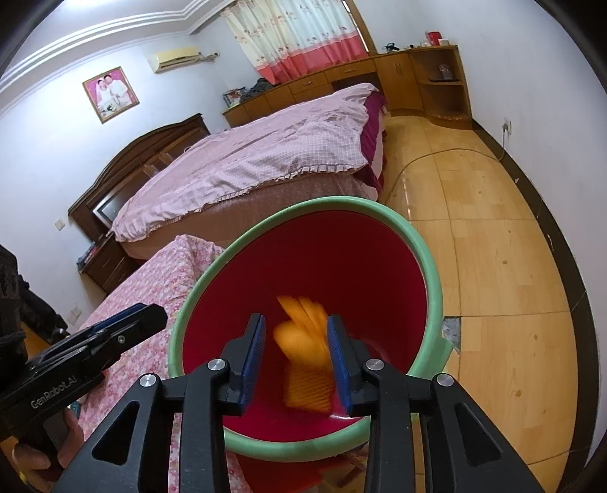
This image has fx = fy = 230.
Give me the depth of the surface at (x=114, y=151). Roughly 1665 mm
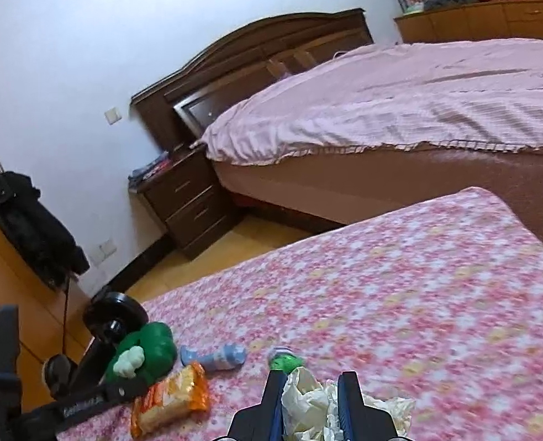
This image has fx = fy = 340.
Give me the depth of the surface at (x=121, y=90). Roughly 1868 mm
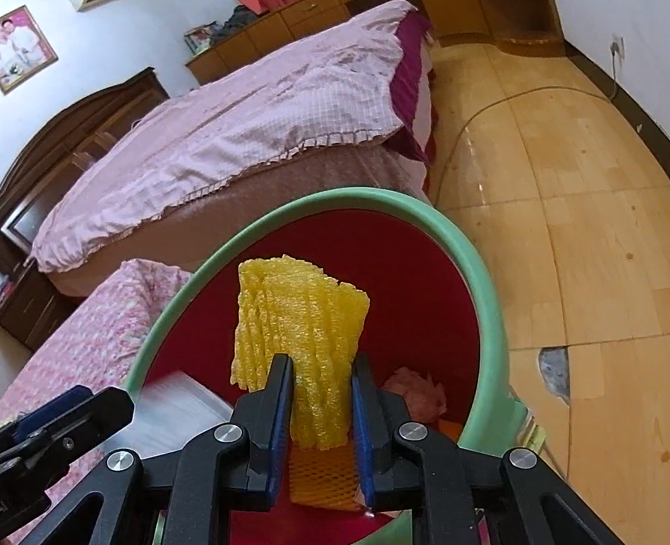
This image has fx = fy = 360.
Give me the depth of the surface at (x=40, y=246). Roughly 1456 mm
